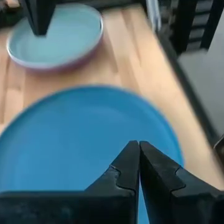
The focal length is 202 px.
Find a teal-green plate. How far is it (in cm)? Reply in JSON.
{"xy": [55, 36], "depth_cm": 42.8}
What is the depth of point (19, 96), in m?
0.354
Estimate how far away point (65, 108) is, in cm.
33.1
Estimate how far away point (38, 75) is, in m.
0.381
